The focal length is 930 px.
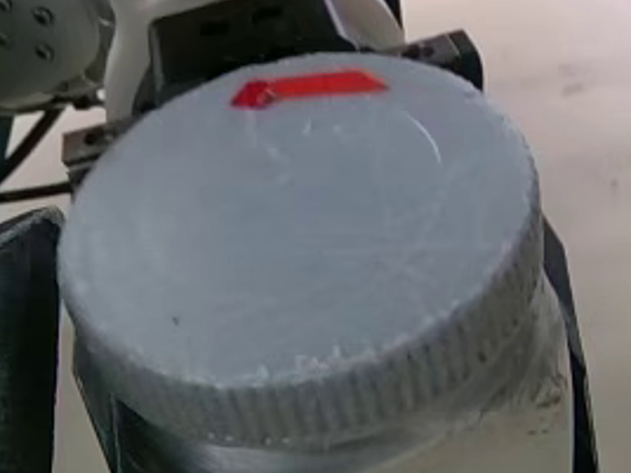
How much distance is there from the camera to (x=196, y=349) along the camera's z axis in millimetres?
79

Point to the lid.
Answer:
(300,245)

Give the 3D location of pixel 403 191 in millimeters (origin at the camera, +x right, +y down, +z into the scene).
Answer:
(8, -4, 87)

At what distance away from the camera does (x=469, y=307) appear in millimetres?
79

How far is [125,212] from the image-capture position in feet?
0.303

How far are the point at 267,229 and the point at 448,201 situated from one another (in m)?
0.017

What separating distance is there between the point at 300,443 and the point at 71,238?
0.029 meters

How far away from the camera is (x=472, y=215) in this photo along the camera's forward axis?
0.084 meters

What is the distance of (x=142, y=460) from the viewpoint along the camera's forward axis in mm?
90

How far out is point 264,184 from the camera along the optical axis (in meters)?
0.091

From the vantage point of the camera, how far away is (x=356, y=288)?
0.080m

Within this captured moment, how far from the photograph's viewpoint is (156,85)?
0.525 feet

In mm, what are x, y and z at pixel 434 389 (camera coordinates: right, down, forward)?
(10, 13, 79)

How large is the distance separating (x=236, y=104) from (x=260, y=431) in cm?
3.8
